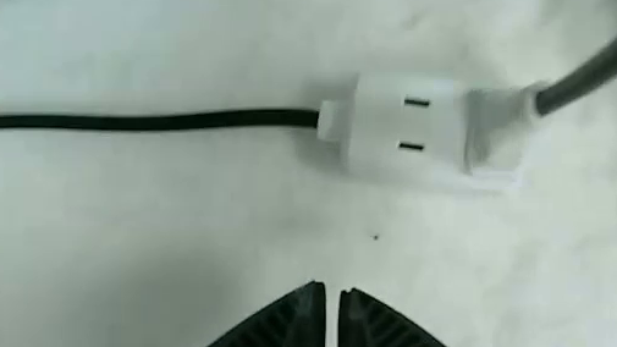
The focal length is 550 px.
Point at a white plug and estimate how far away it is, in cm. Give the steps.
Location: (451, 155)
Edge pixels: (421, 184), (432, 77)
Apparent span = √((432 - 421)² + (184 - 77)²) = 108 px
Physical span ≈ 3.1 cm
Depth = focal length × physical span / apparent span = 550 × 3.1 / 108 = 15.8 cm
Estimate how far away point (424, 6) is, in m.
0.16
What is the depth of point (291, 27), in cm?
16.2
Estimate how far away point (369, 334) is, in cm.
11.6
